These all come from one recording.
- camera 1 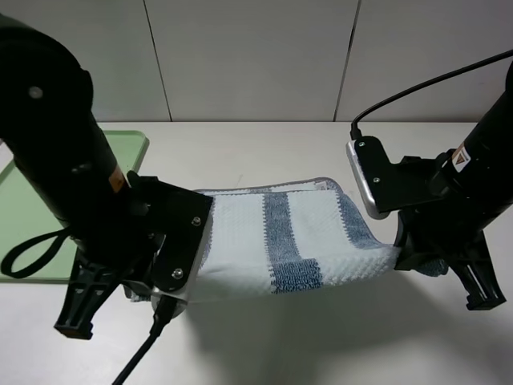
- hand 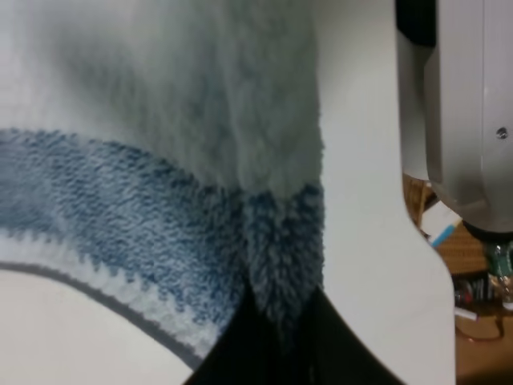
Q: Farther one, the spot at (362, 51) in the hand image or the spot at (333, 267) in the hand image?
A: the spot at (333, 267) in the hand image
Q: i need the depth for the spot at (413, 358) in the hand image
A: 11in
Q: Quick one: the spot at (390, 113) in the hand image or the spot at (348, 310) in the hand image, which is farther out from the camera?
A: the spot at (348, 310) in the hand image
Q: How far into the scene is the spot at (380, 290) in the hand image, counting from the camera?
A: 10in
